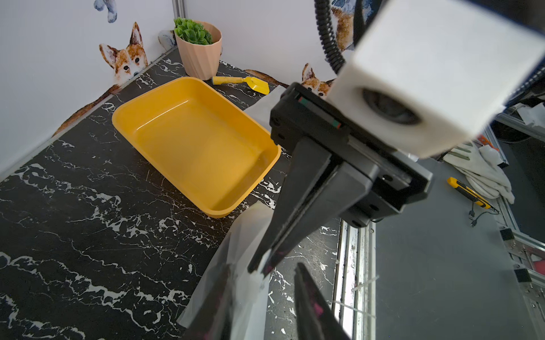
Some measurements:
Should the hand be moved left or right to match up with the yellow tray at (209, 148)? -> left
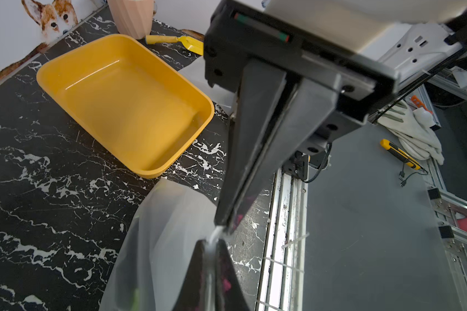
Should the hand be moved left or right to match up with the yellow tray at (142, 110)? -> left
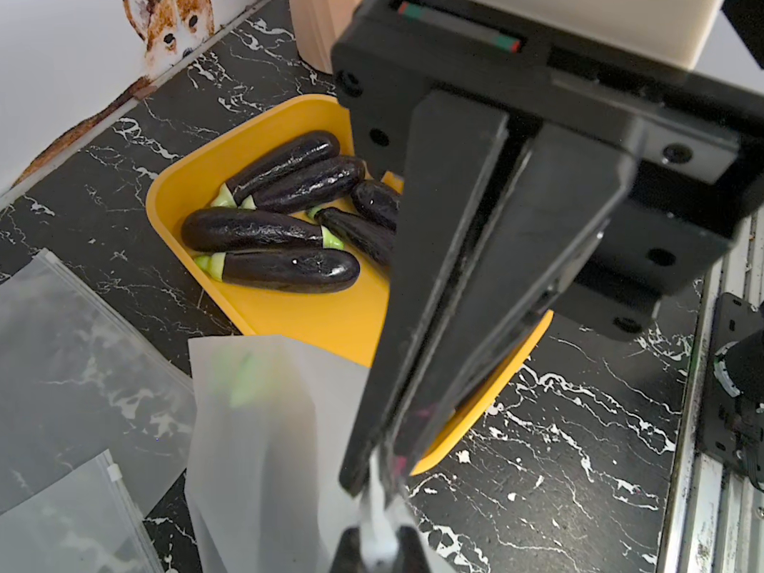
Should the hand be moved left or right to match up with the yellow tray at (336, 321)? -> left
